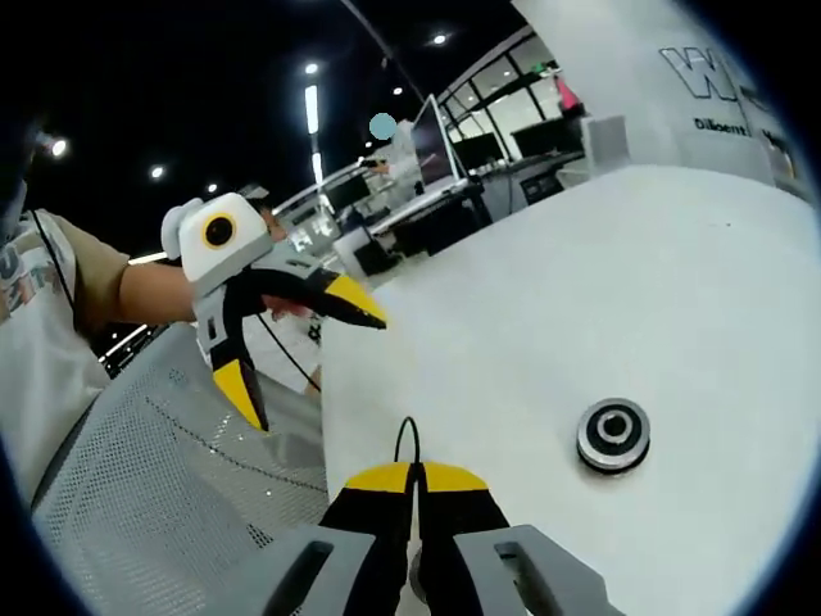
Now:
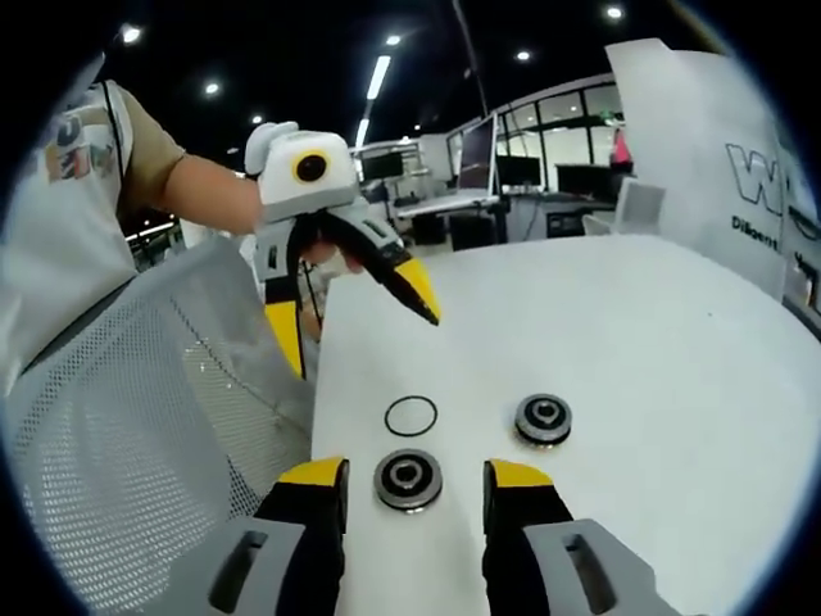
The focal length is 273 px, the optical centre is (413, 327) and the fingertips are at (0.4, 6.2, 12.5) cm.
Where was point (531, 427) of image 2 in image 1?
[599, 454]
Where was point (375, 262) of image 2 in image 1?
[310, 295]
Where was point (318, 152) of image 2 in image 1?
[219, 214]
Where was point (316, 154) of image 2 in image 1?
[217, 217]
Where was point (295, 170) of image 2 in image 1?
[206, 239]
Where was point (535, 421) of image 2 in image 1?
[604, 444]
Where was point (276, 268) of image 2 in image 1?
[216, 336]
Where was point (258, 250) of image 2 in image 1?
[200, 326]
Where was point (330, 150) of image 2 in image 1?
[229, 208]
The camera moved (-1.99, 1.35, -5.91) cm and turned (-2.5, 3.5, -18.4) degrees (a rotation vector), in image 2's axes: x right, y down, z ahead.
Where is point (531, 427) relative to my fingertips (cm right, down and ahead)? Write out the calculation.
In image 1: (599, 454)
Lens distortion: too large to triangulate
Depth by eye ≈ 16.2 cm
Right of the camera ≈ 7.9 cm
Down from the camera ≈ 6.8 cm
Offset = (right, down, depth) - fingertips = (7.9, 6.8, 16.2) - (0.4, 6.2, 12.5) = (7.5, 0.6, 3.7) cm
Is that point where the fingertips would close? no
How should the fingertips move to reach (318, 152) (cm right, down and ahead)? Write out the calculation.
In image 1: (219, 214)
Lens distortion: too large to triangulate
Depth by eye ≈ 15.5 cm
Right of the camera ≈ -6.7 cm
Down from the camera ≈ -12.4 cm
Offset = (right, down, depth) - fingertips = (-6.7, -12.4, 15.5) - (0.4, 6.2, 12.5) = (-7.1, -18.6, 3.0) cm
Is that point where the fingertips would close? no
